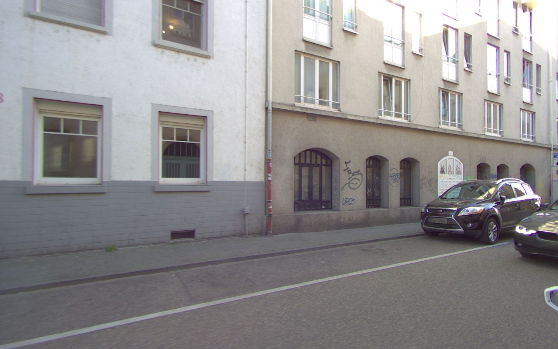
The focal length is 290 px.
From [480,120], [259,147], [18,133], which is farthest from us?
[480,120]

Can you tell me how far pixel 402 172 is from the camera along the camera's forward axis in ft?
37.9

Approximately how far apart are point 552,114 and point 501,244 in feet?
50.6

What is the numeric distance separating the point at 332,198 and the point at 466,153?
7607mm

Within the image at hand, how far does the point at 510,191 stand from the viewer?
27.4 ft

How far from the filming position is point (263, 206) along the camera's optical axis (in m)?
7.88

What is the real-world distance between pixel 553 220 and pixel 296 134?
5.95 m

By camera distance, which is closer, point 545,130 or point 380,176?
point 380,176

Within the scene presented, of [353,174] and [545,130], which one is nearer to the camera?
[353,174]

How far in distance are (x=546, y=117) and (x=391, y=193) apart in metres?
13.5

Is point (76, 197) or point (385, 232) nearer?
point (76, 197)

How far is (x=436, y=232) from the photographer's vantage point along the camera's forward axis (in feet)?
29.2

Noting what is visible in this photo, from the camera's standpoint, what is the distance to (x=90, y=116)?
6.07 m

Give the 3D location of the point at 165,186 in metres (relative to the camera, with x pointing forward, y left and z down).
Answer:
(6.55, 2.65, 0.22)

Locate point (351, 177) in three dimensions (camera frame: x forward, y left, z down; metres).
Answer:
(9.47, -2.34, 0.03)

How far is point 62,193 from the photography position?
5.62m

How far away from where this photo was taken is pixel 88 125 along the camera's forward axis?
8168 millimetres

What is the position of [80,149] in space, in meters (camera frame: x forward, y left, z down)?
(9.81, 6.87, -0.88)

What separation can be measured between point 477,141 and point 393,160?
18.6 ft

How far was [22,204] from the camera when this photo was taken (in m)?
5.32

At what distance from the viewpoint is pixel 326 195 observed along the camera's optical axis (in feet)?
31.4

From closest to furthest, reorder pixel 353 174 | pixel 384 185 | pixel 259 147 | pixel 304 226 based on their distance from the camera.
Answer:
pixel 259 147
pixel 304 226
pixel 353 174
pixel 384 185

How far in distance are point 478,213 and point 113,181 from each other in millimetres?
8728
